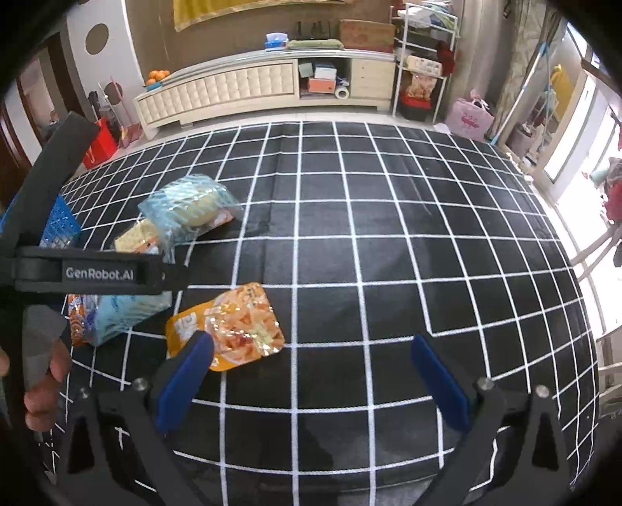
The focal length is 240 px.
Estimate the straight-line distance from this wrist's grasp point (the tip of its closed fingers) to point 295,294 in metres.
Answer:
0.057

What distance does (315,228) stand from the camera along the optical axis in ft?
0.710

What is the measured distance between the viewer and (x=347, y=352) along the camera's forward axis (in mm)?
158

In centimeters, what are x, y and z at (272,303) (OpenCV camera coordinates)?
(-3.0, 3.0, 17.9)

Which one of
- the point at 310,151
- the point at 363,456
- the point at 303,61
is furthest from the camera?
the point at 303,61

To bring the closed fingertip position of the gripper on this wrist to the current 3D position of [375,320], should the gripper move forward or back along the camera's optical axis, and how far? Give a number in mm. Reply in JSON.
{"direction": "forward", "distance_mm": 41}

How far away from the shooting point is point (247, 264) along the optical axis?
19.8 centimetres

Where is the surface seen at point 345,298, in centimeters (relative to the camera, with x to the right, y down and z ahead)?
(2.5, 2.6, 18.0)

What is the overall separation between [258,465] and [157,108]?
182.1cm

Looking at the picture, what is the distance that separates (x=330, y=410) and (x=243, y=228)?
173 mm

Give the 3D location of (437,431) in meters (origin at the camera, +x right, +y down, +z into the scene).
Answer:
(0.089, 0.119, 0.122)

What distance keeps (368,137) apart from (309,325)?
0.279 m

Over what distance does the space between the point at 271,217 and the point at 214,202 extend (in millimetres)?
57

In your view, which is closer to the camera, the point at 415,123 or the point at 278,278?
the point at 278,278

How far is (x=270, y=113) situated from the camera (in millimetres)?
1260

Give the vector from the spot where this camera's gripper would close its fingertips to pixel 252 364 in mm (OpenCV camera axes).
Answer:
(-44, 34, 25)

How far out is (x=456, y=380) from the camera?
66mm

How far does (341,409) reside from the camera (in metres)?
0.137

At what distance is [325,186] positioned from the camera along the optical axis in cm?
24.7

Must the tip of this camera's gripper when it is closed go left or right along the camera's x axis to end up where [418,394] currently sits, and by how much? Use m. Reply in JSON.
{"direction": "right", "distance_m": 0.074}

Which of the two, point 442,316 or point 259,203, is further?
point 259,203

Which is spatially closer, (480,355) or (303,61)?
(480,355)

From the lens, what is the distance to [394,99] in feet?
3.826

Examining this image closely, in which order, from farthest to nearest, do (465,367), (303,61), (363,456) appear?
(303,61)
(465,367)
(363,456)

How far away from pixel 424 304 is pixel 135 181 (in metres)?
0.414

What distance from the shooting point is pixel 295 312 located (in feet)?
0.574

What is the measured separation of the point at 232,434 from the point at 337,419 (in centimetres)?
7.3
